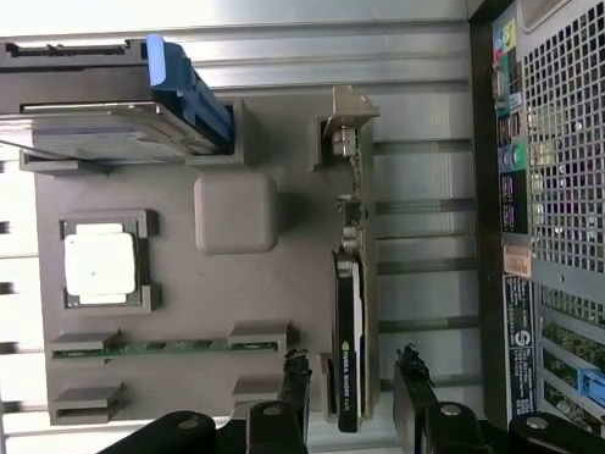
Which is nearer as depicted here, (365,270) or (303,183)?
(365,270)

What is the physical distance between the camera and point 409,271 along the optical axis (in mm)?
319

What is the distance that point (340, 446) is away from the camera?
324 millimetres

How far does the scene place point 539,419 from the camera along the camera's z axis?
10.1cm

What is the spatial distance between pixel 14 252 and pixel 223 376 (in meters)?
0.161

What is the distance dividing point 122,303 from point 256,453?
24.0 centimetres

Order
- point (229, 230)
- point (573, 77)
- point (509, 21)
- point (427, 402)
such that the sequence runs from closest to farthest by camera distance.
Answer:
point (427, 402), point (229, 230), point (573, 77), point (509, 21)

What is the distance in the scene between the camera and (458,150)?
1.029 ft

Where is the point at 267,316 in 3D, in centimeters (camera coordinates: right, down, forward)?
(-2.2, 5.9, 31.6)

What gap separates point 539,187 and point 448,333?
0.399 feet

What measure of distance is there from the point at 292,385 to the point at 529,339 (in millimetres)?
224

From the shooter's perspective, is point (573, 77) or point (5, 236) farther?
point (5, 236)

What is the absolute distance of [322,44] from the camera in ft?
1.034

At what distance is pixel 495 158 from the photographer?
295 mm

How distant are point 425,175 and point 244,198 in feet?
0.581

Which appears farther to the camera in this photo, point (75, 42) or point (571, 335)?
point (75, 42)

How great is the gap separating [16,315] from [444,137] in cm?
30.7

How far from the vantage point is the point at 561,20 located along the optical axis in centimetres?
21.2

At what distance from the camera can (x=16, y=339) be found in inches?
12.87

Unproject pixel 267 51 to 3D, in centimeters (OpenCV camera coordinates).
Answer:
(-2.2, -11.5, 31.6)

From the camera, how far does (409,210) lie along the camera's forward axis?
31.7cm

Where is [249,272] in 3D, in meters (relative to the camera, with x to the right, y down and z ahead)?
(-0.034, 0.030, 0.315)

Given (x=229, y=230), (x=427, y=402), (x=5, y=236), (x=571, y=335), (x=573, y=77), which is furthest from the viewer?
(x=5, y=236)
